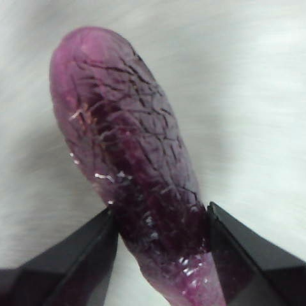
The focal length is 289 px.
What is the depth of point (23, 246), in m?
0.150
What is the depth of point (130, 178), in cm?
10.2
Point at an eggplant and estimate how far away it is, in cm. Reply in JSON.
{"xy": [130, 160], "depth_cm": 9.9}
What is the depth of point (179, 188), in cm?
10.9
